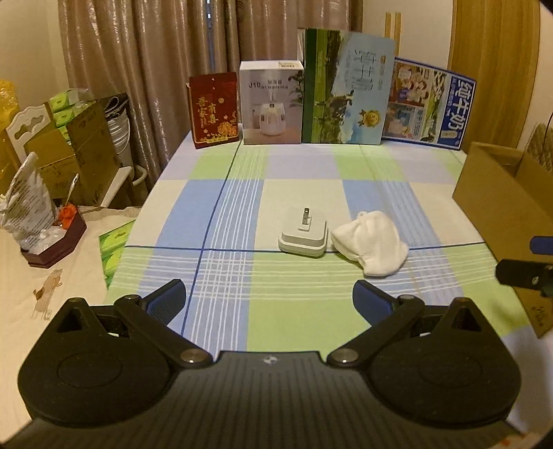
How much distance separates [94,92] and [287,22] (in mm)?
1262

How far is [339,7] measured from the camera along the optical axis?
99.8 cm

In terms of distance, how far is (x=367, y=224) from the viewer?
31.6 cm

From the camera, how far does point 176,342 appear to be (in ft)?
0.214

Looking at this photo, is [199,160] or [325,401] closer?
[325,401]

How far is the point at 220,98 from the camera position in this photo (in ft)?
1.662

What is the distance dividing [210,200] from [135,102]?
1238mm

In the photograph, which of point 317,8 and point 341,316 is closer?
point 341,316

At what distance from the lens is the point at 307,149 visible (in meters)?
0.558

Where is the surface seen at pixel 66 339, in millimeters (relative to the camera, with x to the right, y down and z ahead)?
(-60, 36, 52)

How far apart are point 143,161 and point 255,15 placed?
111.0 cm

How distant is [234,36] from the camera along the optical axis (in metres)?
1.092

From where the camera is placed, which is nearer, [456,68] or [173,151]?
[456,68]

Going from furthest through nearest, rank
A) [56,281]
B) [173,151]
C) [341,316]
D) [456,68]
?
1. [173,151]
2. [56,281]
3. [456,68]
4. [341,316]

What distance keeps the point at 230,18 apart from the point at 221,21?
0.159ft

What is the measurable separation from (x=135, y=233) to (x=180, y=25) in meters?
1.262

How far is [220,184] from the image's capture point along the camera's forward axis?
0.461 metres

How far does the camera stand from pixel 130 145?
138.0 cm

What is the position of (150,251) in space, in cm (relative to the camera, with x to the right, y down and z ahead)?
(-17.2, 4.7, 34.2)

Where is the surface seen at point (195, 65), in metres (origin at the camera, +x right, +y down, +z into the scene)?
(-0.411, -0.839, 1.197)

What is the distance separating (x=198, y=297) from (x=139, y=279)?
0.297 feet

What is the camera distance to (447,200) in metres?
0.422

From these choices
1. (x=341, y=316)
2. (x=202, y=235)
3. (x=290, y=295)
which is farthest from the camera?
(x=202, y=235)
